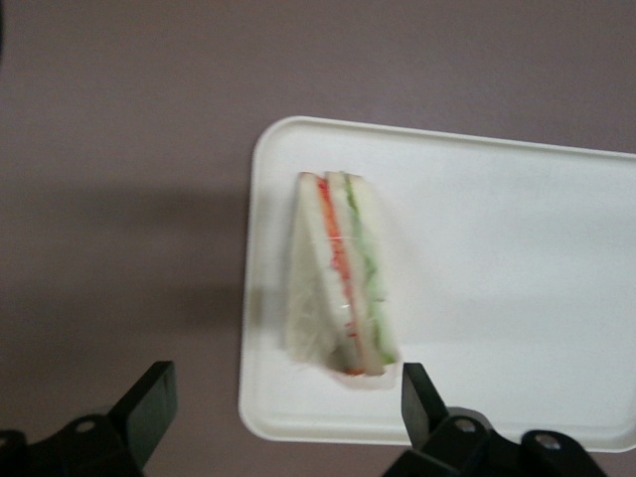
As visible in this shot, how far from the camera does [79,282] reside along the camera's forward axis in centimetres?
30.5

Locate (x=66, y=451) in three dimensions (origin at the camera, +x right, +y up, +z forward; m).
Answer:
(-0.063, -0.051, 0.094)

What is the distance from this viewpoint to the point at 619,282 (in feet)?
1.107

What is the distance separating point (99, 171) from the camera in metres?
0.289

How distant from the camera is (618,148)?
1.028 ft

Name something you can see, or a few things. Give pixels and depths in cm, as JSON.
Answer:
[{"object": "tray", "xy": [497, 298], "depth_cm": 33.2}, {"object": "sandwich", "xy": [343, 279], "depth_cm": 28.9}]

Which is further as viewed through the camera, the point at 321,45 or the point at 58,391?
the point at 58,391

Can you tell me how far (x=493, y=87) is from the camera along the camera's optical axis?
29.7 centimetres

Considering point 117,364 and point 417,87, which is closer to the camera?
point 417,87

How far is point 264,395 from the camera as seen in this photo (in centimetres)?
33.2

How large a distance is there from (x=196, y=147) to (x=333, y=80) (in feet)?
0.377

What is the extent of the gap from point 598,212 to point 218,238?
1.041 ft

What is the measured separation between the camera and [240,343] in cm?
32.4

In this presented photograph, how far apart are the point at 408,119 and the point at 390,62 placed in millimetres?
45

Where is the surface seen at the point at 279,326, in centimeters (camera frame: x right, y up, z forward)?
(-3.4, -6.9, 32.2)

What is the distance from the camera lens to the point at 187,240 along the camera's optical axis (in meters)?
0.304

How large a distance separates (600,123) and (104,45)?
38.3 cm

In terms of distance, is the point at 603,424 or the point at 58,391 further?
the point at 603,424
